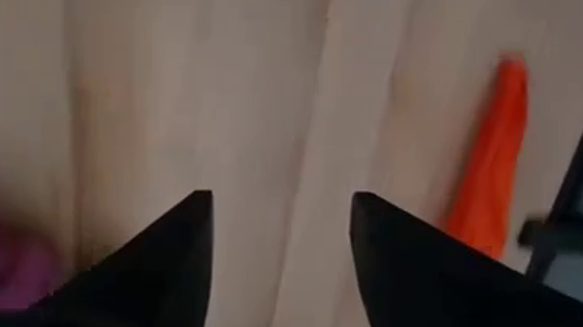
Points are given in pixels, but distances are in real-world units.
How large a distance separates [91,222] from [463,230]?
9.26 inches

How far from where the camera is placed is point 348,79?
0.30 meters

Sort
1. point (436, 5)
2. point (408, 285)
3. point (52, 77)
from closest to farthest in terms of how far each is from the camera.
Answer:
point (408, 285) < point (52, 77) < point (436, 5)

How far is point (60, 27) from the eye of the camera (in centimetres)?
24.4

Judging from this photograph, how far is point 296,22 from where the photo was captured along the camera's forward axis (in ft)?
0.90

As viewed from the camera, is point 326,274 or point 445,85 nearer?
point 445,85

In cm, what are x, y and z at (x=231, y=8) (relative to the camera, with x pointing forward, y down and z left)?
(26.2, -8.2, 3.2)

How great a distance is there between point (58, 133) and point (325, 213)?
173 mm

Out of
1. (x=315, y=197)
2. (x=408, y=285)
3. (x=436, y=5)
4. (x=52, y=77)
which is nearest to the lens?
(x=408, y=285)

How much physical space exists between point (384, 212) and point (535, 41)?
0.887 ft

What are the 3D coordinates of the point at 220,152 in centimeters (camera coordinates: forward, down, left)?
(30.0, -0.7, 4.3)

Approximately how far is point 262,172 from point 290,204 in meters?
0.03

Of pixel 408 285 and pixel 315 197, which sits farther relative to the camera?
pixel 315 197

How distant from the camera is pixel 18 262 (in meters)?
0.28

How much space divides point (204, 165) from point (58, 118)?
8.7 cm

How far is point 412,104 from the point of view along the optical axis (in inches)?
12.48

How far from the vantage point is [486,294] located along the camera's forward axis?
0.222 ft

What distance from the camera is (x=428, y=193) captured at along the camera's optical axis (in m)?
0.35

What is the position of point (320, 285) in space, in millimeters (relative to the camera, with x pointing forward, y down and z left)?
(369, 86, -20)

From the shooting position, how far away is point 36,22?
9.48 inches

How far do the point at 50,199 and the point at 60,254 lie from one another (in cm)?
4.0

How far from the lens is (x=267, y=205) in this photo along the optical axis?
1.070ft

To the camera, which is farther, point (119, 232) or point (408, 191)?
point (408, 191)
